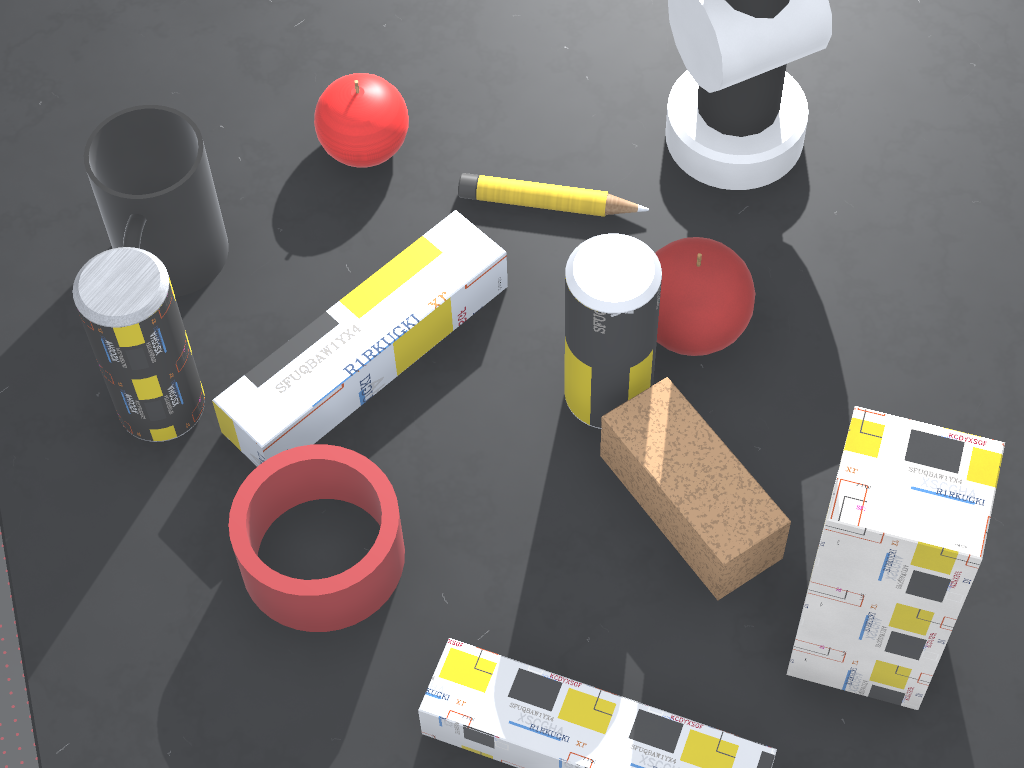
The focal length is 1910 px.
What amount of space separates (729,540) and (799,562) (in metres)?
0.07

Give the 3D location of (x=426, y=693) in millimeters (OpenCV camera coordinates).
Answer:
(-46, 166, 1024)

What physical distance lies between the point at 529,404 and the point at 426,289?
9.3 centimetres

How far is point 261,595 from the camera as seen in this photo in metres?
1.07

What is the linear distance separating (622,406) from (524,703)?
18.6 centimetres

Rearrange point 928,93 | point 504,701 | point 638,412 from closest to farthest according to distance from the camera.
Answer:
1. point 504,701
2. point 638,412
3. point 928,93

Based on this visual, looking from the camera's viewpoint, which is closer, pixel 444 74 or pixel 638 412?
pixel 638 412

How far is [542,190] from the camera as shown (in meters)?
1.22

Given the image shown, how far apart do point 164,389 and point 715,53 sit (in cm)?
37.9

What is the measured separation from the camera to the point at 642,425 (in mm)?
1094

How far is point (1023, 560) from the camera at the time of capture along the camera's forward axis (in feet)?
3.60

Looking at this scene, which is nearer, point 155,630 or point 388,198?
point 155,630

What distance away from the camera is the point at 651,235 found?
1223 mm

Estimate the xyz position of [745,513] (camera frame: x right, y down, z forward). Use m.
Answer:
(0.130, 0.072, 1.063)

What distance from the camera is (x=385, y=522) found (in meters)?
1.06

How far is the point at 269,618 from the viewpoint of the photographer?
3.570ft

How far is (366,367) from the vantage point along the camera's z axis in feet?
3.72
